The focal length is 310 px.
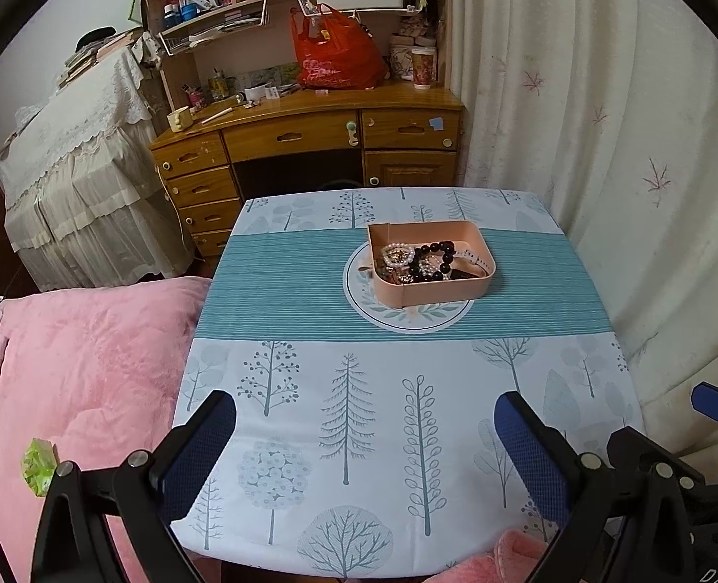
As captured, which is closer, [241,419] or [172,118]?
[241,419]

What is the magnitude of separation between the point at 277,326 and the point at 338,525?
27.5cm

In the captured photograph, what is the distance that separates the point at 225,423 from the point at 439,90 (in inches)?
48.93

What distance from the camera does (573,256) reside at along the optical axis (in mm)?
475

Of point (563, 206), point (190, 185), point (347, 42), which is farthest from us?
point (190, 185)

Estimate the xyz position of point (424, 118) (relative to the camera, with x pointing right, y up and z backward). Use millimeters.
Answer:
(215, 574, -890)

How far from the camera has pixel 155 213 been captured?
112.2 cm

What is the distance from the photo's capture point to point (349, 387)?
14.17 inches

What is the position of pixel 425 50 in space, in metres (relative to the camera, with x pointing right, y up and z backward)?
(0.238, 0.881, -0.849)

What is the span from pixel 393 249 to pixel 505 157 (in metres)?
0.44

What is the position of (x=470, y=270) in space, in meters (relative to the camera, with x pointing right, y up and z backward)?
(0.169, 0.033, -0.448)

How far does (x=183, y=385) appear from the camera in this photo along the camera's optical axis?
37.0 centimetres

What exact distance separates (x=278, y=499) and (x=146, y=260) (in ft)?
4.62

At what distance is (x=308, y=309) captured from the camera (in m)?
0.44

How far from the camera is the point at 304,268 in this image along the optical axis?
492mm

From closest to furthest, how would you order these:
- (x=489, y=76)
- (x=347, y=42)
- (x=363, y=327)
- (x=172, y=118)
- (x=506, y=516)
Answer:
(x=506, y=516)
(x=363, y=327)
(x=489, y=76)
(x=347, y=42)
(x=172, y=118)

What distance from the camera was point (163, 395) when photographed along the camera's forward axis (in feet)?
1.68

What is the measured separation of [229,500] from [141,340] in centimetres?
48.3

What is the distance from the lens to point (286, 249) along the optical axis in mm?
524

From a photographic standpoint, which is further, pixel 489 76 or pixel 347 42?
pixel 347 42

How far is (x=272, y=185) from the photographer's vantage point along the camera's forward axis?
1301mm

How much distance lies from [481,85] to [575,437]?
0.88 m

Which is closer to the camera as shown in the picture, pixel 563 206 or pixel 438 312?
pixel 438 312
